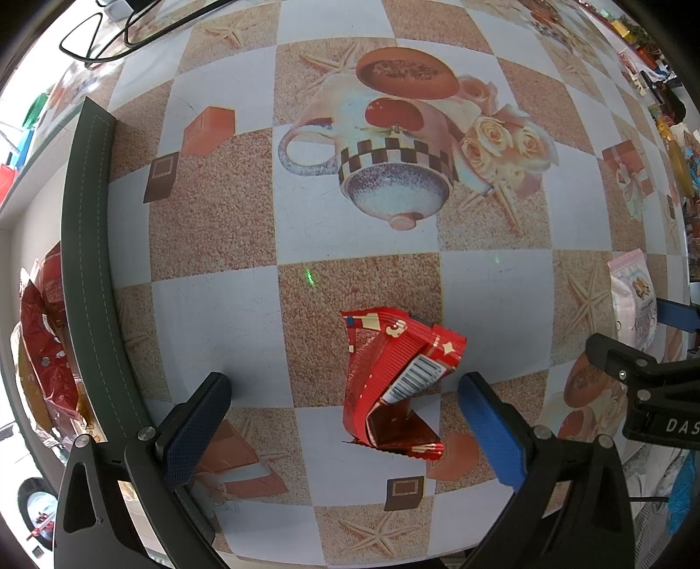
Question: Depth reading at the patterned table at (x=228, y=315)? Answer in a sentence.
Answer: The patterned table at (x=228, y=315) sits about 132mm away.

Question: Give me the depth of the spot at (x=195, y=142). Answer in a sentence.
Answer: That's 123mm.

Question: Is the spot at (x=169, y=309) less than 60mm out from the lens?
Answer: No.

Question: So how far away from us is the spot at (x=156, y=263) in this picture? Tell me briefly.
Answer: 131mm.

